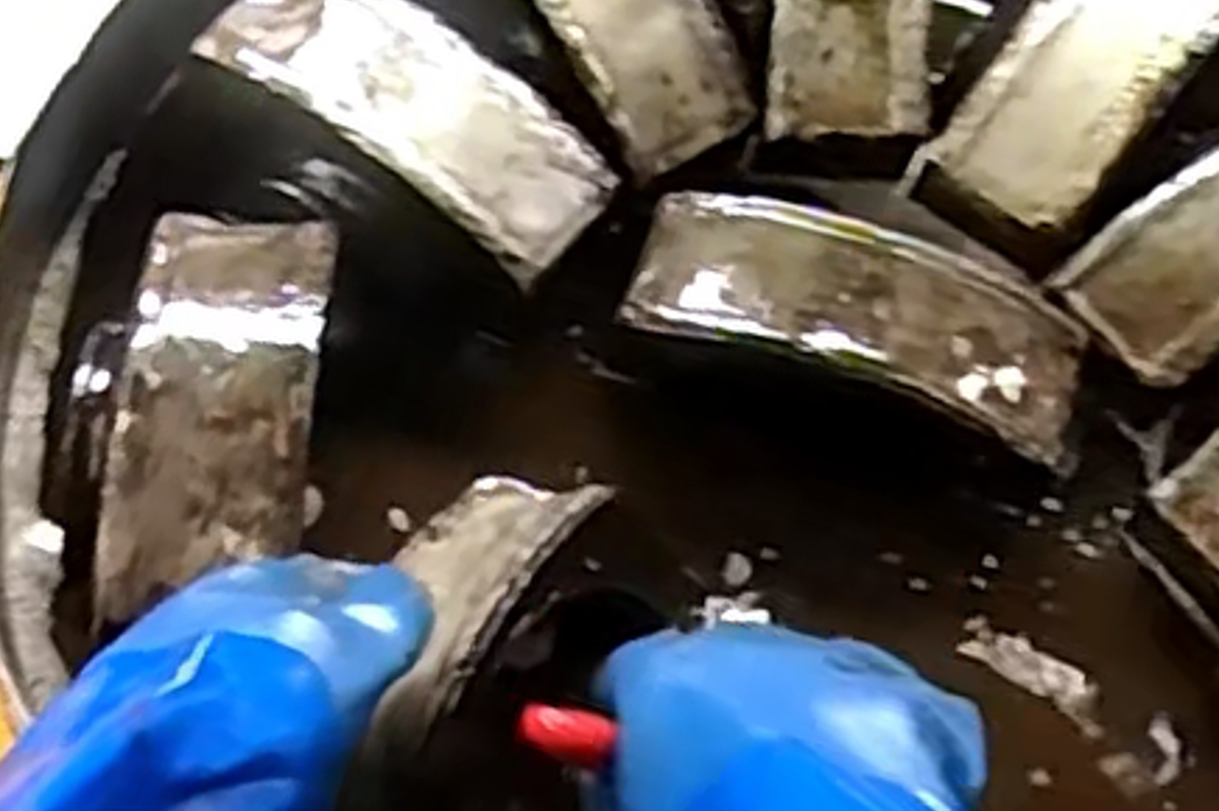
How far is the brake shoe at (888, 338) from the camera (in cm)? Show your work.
Opposite edges: (642, 244), (1077, 392)
Physical size parallel to the image plane ≈ 16.3 cm
Size in the image = sqrt((1077 - 642)^2 + (392 - 244)^2) = 459 px
Focal length ≈ 1670 px
Depth = focal length * physical size / size in the image = 1670 * 16.3 / 459 = 59.3 cm
